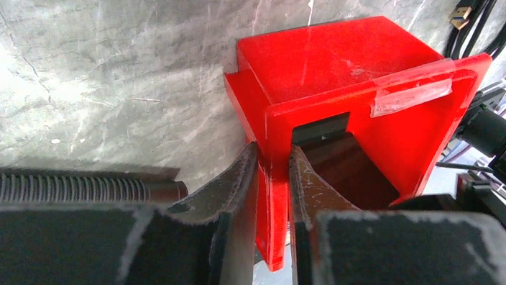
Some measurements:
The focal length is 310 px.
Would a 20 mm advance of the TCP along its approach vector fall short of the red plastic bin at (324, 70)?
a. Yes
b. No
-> a
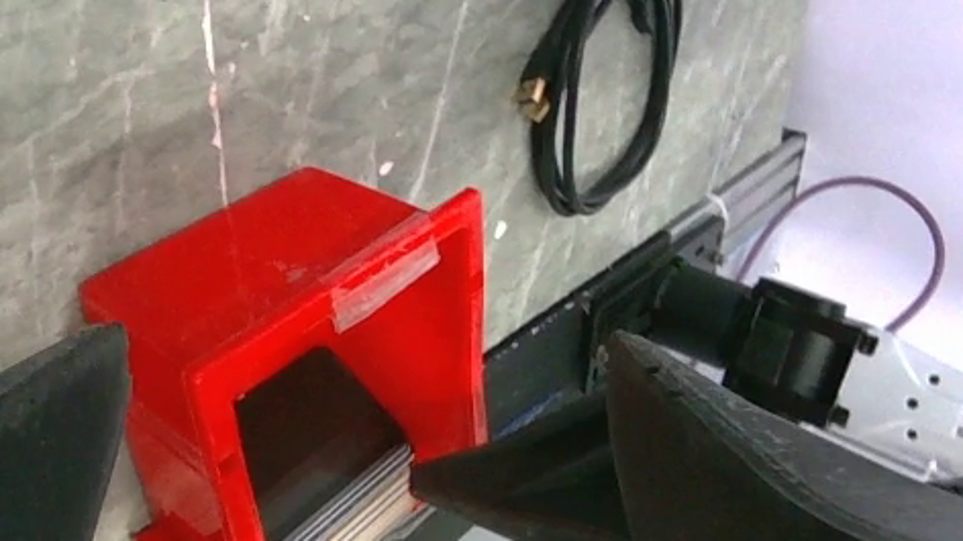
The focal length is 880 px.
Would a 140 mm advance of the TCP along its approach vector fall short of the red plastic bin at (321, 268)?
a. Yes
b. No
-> b
